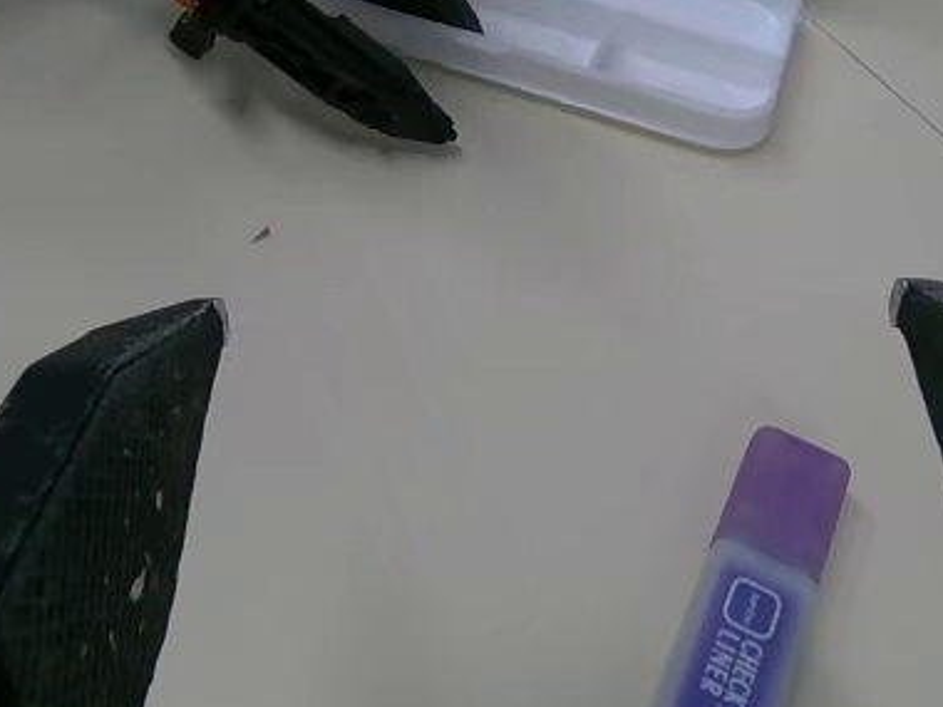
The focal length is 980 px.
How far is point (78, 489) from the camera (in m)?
0.068
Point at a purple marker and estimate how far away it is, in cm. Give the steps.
Pixel: (725, 678)
Endpoints: (689, 617), (794, 654)
Apparent size = √((794 - 689)² + (654 - 617)²) = 111 px
True size ≈ 2.3 cm
Distance = focal length · true size / apparent size = 980 · 2.3 / 111 = 20.3 cm
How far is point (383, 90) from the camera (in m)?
0.300
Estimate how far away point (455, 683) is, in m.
0.218
